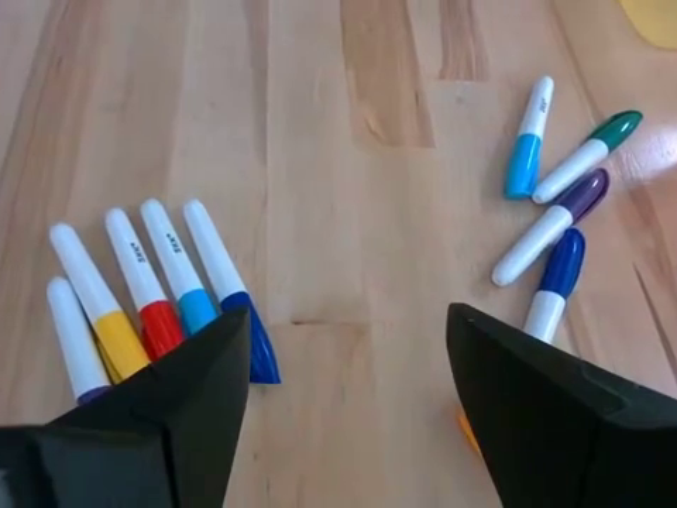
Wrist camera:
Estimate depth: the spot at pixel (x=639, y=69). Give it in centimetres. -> I'd say 28.7 centimetres.
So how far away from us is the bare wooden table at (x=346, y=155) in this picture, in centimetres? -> The camera is 23.1 centimetres from the bare wooden table at (x=346, y=155).
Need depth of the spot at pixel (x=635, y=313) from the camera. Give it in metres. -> Roughly 0.214 metres.
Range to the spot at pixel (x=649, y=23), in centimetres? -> 30.2 centimetres or so.
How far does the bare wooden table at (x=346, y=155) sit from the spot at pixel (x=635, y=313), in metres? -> About 0.153 metres, straight-line.
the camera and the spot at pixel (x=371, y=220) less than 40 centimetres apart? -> Yep
